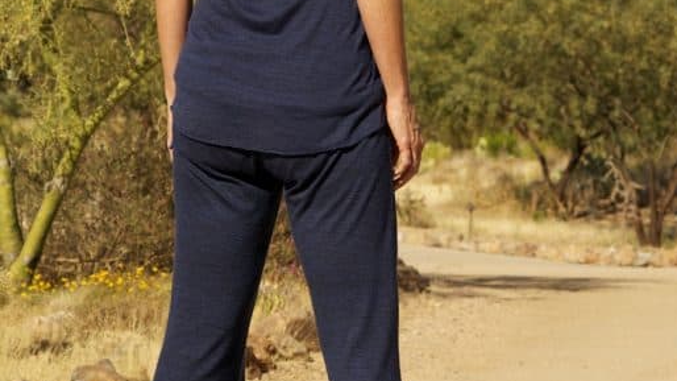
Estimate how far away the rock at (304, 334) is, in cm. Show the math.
Edges: (307, 311), (307, 353)
Physical span ≈ 24.5 cm
Apparent span = 353 - 311 = 42 px
Focal length ≈ 1580 px
Depth = focal length * physical span / apparent span = 1580 * 24.5 / 42 = 921.7 cm
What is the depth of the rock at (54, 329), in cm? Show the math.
Edges: (31, 332), (74, 332)
Physical span ≈ 25.6 cm
Apparent span = 74 - 31 = 43 px
Depth = focal length * physical span / apparent span = 1580 * 25.6 / 43 = 940.7 cm
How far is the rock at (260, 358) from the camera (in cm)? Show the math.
Edges: (258, 338), (258, 378)
Physical span ≈ 21.3 cm
Apparent span = 378 - 338 = 40 px
Depth = focal length * physical span / apparent span = 1580 * 21.3 / 40 = 841.4 cm
